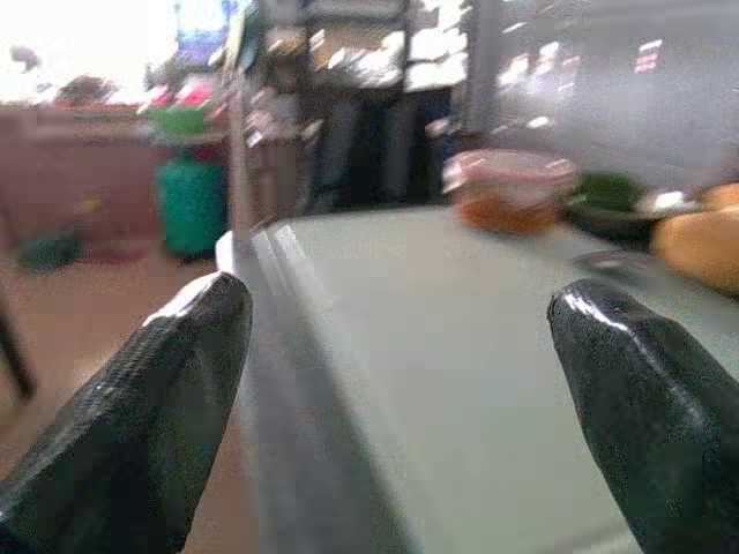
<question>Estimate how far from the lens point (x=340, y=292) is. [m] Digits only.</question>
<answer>0.295</answer>
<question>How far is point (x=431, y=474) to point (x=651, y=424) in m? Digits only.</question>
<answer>0.113</answer>
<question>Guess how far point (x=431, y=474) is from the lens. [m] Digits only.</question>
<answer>0.167</answer>
